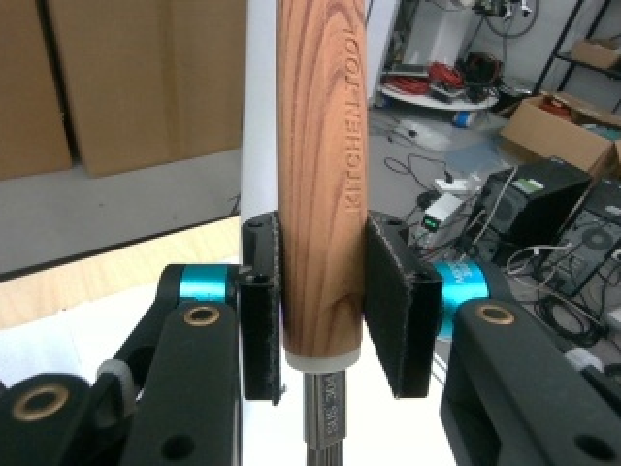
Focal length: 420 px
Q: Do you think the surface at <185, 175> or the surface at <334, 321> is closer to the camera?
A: surface at <334, 321>
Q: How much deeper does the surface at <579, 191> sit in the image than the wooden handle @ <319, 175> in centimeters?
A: 150
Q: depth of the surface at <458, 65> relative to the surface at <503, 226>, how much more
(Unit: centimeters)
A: 146
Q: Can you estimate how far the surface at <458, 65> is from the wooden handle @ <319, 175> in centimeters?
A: 328
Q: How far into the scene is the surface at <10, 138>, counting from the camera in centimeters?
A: 154
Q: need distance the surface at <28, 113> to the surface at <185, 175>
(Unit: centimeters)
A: 65
